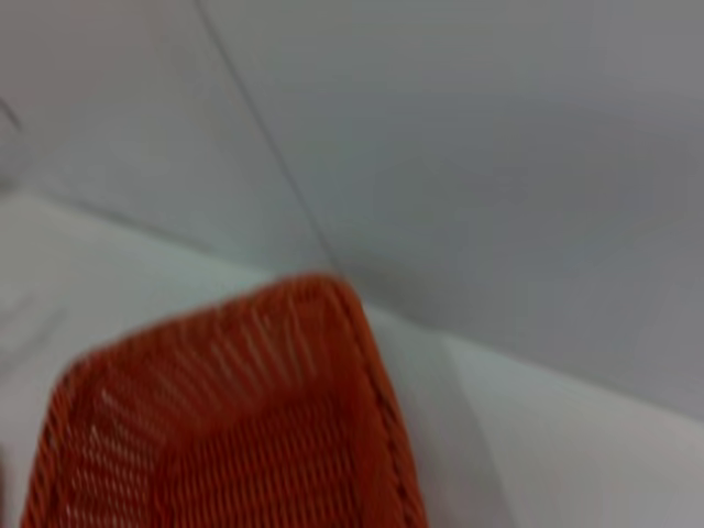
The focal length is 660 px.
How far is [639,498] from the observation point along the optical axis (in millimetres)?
344

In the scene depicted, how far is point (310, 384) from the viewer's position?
0.458m

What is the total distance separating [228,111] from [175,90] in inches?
1.72

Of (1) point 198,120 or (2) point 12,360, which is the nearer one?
(1) point 198,120

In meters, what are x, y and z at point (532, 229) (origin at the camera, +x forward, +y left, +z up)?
(0.321, -0.083, 0.017)

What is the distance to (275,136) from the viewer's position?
0.392m

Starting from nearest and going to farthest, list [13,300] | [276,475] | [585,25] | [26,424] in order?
1. [585,25]
2. [276,475]
3. [26,424]
4. [13,300]

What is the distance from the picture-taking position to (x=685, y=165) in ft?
0.797

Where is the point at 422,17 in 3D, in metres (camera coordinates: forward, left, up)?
(0.260, -0.025, 0.096)

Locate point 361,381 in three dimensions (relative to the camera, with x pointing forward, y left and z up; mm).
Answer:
(359, -1, -62)

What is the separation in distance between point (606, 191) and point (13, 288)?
1.966 feet

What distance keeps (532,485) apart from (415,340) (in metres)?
0.130

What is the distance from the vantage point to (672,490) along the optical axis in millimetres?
342

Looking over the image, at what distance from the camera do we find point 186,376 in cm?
43.9

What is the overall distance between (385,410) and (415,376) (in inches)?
4.39

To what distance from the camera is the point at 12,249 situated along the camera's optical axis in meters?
0.730

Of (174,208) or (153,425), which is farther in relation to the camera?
(174,208)

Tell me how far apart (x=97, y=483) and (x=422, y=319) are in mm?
228

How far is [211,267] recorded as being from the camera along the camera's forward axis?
1.948 feet

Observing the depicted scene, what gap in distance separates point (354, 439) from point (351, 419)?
0.047ft

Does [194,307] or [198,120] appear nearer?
[198,120]

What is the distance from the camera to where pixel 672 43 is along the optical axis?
0.679 feet

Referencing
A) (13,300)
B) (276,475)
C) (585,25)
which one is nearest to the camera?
(585,25)
